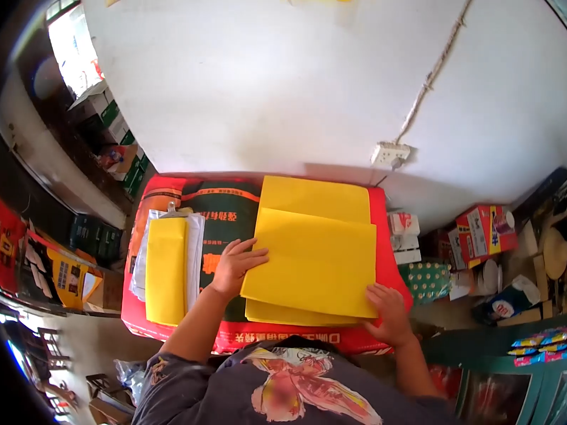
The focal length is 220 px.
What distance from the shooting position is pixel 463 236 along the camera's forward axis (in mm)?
1045

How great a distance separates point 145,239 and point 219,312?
40.0 centimetres

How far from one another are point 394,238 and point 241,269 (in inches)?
28.34

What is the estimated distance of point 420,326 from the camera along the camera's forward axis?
4.225ft

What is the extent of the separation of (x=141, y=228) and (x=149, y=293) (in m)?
0.237

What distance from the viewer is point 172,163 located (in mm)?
668

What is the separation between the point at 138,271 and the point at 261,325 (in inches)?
16.86

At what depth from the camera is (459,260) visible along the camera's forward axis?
1.107 m

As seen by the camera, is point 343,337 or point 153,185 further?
point 153,185

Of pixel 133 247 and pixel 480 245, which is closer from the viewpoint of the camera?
pixel 133 247

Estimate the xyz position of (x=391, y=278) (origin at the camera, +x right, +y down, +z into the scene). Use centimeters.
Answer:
(30.1, 19.3, 54.7)

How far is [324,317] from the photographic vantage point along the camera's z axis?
45.8 cm

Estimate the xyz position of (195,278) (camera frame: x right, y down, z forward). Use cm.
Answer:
(-26.7, 19.4, 59.3)

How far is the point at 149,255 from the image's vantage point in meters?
0.568

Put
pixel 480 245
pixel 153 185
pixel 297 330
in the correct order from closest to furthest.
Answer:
pixel 297 330, pixel 153 185, pixel 480 245

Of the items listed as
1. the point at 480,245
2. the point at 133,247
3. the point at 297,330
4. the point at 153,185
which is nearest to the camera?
the point at 297,330

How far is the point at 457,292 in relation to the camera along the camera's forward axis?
1206 mm

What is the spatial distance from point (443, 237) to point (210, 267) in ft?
4.866

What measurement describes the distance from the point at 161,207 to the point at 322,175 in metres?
0.579

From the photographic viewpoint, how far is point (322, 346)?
0.469 meters

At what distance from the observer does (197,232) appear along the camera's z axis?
63.3 centimetres

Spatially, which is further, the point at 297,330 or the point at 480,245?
the point at 480,245

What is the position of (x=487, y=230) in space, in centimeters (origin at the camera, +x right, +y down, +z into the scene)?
(119.3, 12.3, 86.6)
